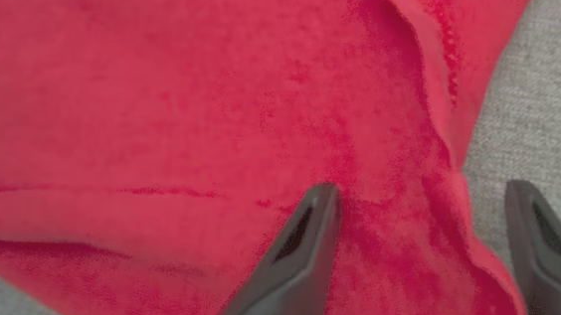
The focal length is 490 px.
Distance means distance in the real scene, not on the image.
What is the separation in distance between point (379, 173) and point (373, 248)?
1.7 cm

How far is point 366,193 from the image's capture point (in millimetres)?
112

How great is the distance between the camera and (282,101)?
12.6 cm

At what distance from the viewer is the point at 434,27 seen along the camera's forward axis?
11.1cm

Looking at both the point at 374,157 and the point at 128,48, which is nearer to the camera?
the point at 374,157

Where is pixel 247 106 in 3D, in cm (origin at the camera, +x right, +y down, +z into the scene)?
(-0.8, -1.3, 12.9)

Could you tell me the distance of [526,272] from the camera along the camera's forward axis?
0.078m

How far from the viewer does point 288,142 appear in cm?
12.2

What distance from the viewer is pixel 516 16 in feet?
0.383

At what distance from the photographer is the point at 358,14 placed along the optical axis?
0.128m

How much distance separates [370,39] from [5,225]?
0.098 m

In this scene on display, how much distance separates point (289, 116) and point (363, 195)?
0.028 metres

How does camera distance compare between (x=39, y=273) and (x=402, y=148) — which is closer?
(x=402, y=148)

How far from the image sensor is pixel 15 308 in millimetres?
132

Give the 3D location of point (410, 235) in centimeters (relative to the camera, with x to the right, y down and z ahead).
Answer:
(2.8, 1.7, 10.5)

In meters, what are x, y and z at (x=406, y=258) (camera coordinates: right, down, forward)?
(0.027, 0.022, 0.104)

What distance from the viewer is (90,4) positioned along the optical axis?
0.148 metres

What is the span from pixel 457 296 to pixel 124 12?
0.113 m

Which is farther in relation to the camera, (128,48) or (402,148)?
(128,48)

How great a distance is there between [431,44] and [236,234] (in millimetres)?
62
